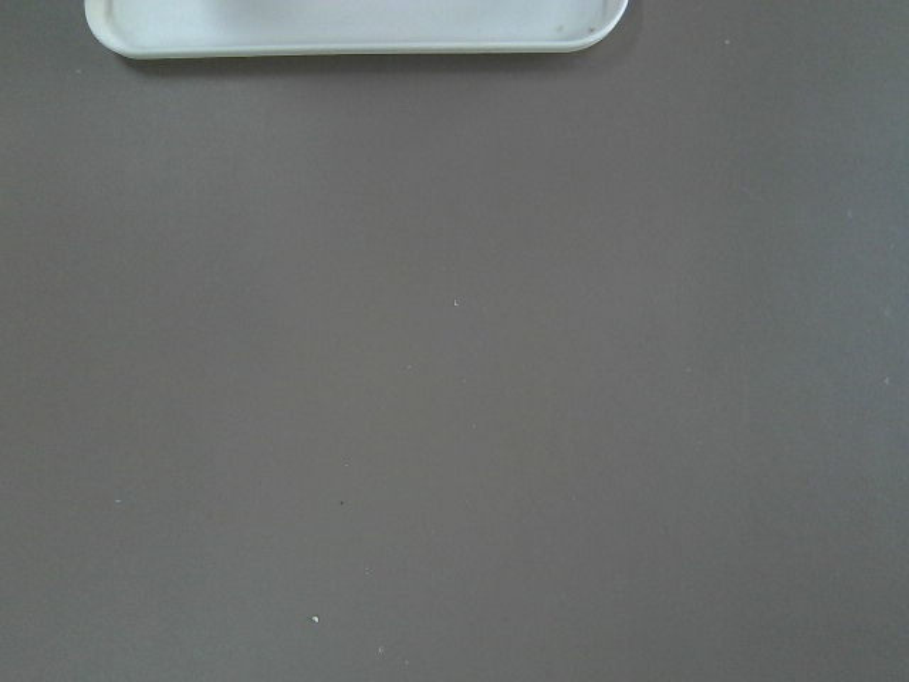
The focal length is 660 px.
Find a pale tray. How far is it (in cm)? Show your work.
Location: (357, 26)
Endpoints: (90, 29), (612, 29)
Size in the image = 612 - 90 = 522 px
Actual size ≈ 29.6 cm
Distance = focal length * actual size / size in the image = 660 * 29.6 / 522 = 37.4 cm
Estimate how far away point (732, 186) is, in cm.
34.9
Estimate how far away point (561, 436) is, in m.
0.344
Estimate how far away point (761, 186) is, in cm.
34.8
